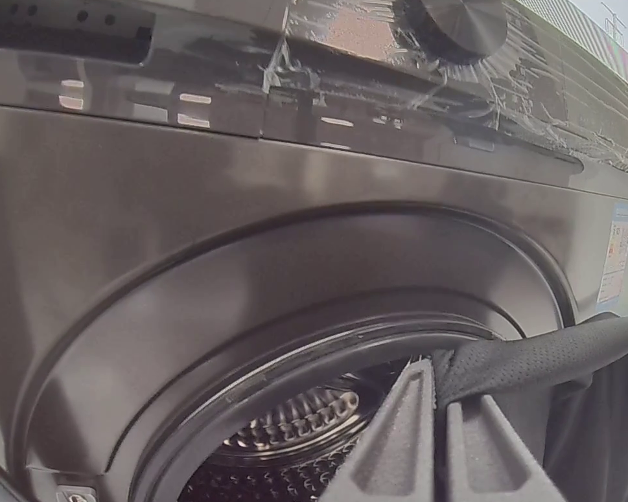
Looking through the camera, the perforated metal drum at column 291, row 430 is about 0.515 m away.
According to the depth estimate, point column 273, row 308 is 0.164 m from the camera.
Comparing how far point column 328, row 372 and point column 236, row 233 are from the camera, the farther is point column 328, row 372.
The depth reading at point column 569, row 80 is 0.171 m.
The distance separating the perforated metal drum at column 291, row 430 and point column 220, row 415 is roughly 0.400 m.
